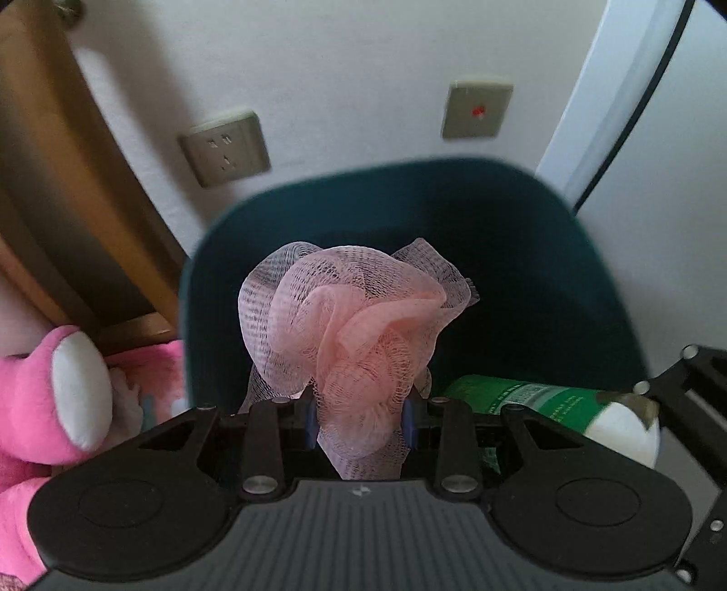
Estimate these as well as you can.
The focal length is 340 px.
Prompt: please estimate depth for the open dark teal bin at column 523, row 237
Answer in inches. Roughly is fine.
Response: 8 inches

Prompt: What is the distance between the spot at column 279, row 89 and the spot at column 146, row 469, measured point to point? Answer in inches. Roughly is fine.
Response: 12 inches

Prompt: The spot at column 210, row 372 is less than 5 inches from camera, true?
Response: no

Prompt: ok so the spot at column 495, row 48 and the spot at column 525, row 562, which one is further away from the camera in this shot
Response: the spot at column 495, row 48

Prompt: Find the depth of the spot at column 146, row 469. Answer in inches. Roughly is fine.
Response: 2 inches

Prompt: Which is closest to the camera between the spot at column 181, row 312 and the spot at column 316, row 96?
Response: the spot at column 181, row 312

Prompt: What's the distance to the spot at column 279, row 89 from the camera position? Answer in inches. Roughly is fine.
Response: 11 inches

